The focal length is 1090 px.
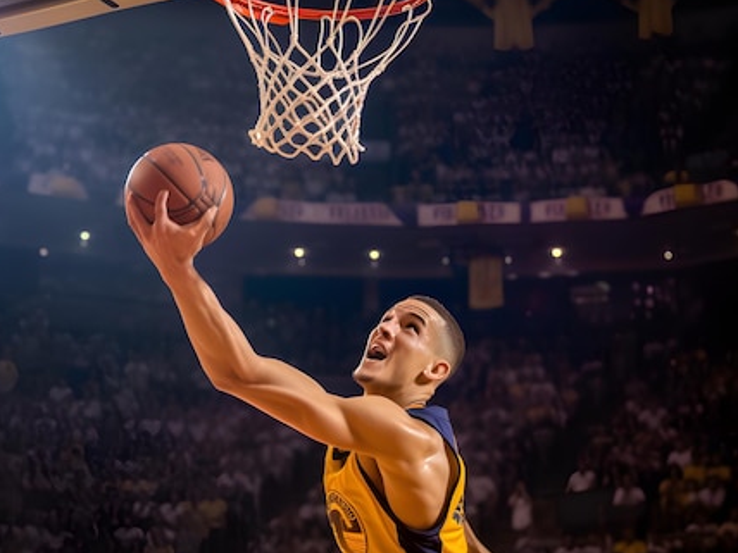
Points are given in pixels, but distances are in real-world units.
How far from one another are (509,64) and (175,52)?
4637mm

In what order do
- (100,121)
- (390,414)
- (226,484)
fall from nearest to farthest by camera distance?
1. (390,414)
2. (226,484)
3. (100,121)

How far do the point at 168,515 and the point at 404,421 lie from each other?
886cm

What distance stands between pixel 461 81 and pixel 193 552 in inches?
289

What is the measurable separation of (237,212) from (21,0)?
957cm

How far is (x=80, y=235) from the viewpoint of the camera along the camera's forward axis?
13.4 metres

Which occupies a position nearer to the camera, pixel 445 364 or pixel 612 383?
pixel 445 364

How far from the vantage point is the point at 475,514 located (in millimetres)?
11652

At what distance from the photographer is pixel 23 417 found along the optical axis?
11.7 m

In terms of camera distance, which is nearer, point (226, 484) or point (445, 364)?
point (445, 364)

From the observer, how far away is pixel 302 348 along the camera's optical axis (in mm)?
13832

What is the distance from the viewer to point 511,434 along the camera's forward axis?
12377mm

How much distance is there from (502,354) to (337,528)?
10.4 metres

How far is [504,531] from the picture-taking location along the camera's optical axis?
38.1 ft

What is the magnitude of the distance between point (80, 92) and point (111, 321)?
310cm

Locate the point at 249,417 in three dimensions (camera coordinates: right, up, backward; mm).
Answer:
(-1387, -1637, -12551)

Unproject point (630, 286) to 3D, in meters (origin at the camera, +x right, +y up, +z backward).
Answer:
(3.40, -0.14, -14.25)

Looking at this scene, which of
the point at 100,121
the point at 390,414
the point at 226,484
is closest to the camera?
the point at 390,414

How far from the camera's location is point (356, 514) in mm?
3123

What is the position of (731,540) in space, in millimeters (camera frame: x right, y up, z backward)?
(3580, -2604, -10815)

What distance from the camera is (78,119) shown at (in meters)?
13.8

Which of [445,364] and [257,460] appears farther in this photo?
[257,460]

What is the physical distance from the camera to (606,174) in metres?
13.7
